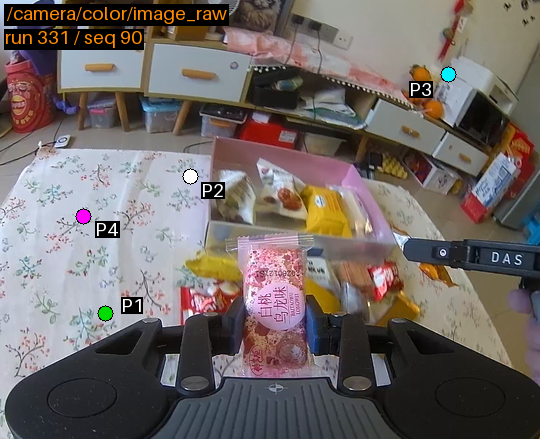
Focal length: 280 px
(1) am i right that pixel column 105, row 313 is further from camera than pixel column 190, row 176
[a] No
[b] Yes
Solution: a
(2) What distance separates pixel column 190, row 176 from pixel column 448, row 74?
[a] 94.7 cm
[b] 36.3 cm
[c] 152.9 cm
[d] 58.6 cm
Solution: c
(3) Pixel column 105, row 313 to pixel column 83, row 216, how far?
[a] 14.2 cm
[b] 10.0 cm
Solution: a
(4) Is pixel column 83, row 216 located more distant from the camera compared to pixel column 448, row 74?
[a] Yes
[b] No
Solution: b
